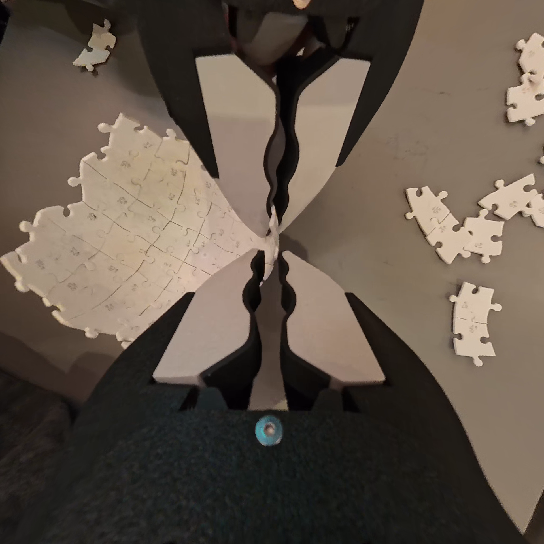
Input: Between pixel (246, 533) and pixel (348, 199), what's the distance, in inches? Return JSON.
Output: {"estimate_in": 8}
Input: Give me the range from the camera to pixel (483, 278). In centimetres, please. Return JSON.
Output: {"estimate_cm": 18}
